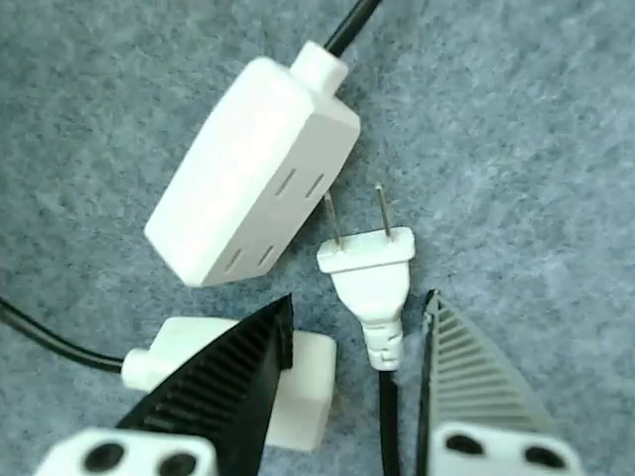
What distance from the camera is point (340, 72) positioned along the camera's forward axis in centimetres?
9.8

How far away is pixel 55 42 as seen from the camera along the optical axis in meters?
0.123

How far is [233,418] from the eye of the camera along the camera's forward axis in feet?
0.285

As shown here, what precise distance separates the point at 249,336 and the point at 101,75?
0.270 feet

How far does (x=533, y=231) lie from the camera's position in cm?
11.6

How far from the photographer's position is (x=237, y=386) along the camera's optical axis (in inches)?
3.75

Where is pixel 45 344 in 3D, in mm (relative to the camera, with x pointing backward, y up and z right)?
(-158, -37, -96)

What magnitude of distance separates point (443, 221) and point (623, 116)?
0.153 feet

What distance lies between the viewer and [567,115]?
0.105m

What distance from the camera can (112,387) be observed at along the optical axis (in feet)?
0.532

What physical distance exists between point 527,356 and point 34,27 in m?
0.166

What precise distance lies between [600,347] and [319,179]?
9.0cm

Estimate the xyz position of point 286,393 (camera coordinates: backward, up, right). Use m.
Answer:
(-0.124, -0.042, -0.009)

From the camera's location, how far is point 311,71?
0.316 feet

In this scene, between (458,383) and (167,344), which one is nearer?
(458,383)

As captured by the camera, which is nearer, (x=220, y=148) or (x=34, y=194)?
(x=220, y=148)
